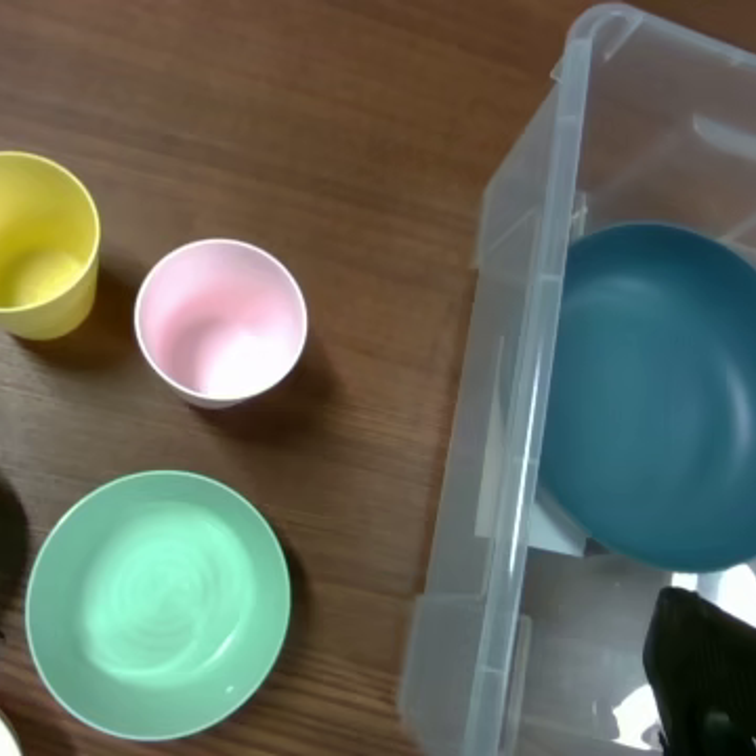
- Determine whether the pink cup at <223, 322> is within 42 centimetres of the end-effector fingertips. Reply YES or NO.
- YES
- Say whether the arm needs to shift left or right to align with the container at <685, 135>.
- right
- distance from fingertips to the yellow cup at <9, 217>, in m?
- 0.314 metres
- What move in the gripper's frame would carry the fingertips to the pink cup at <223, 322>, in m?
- left 0.058 metres; down 0.069 metres; forward 0.291 metres
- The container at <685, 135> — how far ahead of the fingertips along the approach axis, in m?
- 0.336 metres
